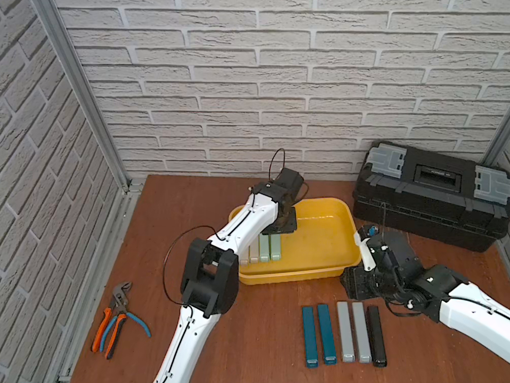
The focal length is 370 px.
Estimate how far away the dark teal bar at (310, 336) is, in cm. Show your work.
Opposite edges: (308, 305), (312, 368)
Actual span ~ 14.7 cm
Span in pixels = sqrt((312 - 308)**2 + (368 - 305)**2) = 63 px
Depth = focal length * actual span / span in pixels = 370 * 14.7 / 63 = 86.3 cm
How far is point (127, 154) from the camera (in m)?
1.18
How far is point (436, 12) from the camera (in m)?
0.86
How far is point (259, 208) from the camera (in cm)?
75.4
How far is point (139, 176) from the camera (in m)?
1.25
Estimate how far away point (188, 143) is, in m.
1.16
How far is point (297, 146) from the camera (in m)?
1.16
